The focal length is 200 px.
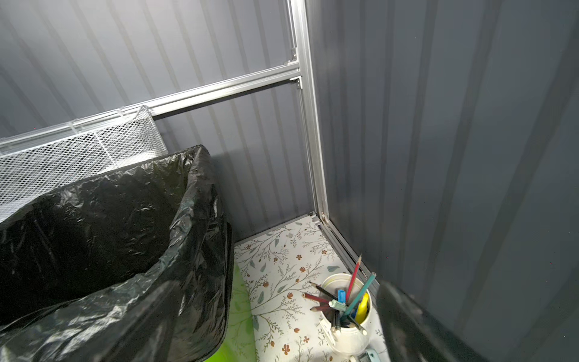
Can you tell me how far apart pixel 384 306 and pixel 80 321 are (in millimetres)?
192

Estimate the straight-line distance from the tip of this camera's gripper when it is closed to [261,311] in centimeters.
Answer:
47.5

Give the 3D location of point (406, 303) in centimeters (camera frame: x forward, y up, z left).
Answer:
(8.0, -4.7, -5.0)

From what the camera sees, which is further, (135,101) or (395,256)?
(135,101)

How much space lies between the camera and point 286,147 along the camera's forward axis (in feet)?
2.041

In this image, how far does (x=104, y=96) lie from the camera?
1.456 feet

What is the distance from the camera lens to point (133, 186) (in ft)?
1.267

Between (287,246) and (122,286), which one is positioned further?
(287,246)

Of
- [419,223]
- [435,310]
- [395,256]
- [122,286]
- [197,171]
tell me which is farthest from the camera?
[395,256]

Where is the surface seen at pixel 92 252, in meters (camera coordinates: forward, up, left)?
(0.396, -0.140, 0.365)

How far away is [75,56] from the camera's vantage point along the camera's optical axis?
1.318 ft

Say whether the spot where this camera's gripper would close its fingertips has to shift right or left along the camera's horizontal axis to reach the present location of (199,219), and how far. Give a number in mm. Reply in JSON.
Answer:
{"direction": "left", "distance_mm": 83}

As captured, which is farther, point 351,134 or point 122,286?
point 351,134

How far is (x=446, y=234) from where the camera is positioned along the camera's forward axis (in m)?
0.277

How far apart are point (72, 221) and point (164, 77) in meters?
0.323

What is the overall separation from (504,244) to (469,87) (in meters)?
0.158

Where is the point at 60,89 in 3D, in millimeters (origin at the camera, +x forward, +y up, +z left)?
(417, 168, 452)

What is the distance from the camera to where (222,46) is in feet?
1.533

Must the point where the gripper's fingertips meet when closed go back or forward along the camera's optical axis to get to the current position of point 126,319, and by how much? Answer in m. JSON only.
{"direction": "back", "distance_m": 0.026}

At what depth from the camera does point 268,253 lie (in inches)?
24.62

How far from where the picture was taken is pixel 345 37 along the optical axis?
35.2 cm

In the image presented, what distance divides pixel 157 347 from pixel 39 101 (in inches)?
23.56

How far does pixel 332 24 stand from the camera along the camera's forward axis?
377 millimetres

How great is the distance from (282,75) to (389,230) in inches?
16.51

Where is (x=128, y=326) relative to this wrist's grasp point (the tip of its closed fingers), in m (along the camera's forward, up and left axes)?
(-0.028, 0.004, 0.049)

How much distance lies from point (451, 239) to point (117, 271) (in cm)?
60.9

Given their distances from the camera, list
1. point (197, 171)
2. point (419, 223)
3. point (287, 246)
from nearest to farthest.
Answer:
point (197, 171) < point (419, 223) < point (287, 246)
